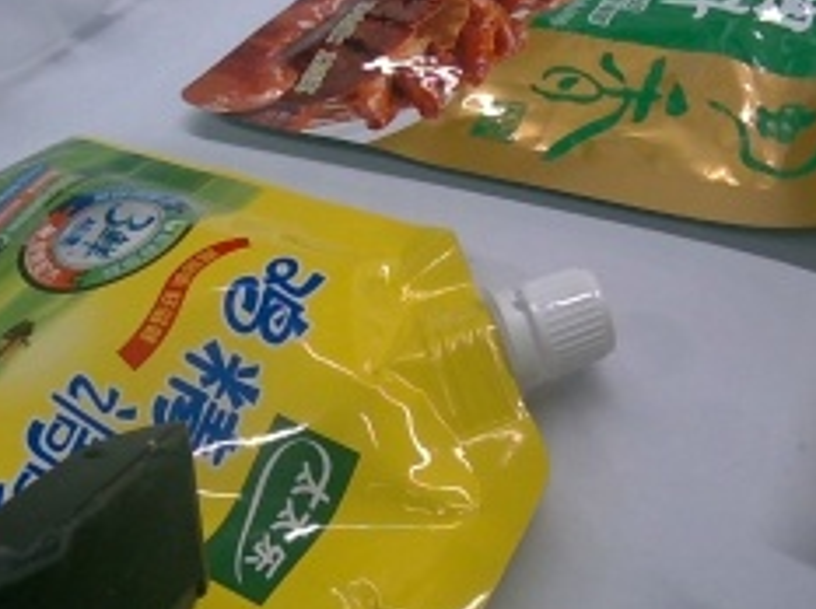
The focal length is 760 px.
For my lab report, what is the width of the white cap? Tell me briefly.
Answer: 2.1 centimeters, roughly.
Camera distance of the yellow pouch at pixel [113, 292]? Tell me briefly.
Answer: The yellow pouch at pixel [113, 292] sits about 16.5 centimeters away.
